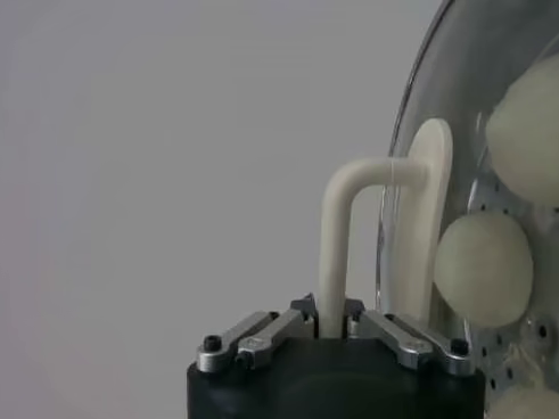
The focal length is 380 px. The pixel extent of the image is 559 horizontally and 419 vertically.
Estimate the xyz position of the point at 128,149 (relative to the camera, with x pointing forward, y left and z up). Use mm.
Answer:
(479, 185, 73)

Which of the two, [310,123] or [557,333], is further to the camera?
[310,123]

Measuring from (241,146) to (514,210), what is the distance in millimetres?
316

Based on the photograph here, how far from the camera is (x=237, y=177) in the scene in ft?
1.559

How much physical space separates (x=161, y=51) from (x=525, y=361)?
0.474 metres

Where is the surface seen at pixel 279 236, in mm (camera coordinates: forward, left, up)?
(485, -1, -34)

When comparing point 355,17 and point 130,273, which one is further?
point 130,273

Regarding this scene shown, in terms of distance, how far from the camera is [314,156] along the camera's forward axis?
469mm

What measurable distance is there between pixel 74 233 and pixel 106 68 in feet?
0.686

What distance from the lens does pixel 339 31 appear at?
44.9cm

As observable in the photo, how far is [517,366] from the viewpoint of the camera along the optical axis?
0.226m

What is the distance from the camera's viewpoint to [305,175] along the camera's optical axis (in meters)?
0.472

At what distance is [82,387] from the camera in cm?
52.5

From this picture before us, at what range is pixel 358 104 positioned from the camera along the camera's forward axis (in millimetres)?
459

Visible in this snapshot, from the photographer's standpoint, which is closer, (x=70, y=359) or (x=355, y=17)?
(x=355, y=17)

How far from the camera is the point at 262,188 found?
0.477m

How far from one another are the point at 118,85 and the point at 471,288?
0.445 metres

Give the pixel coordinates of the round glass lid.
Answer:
(460,125)
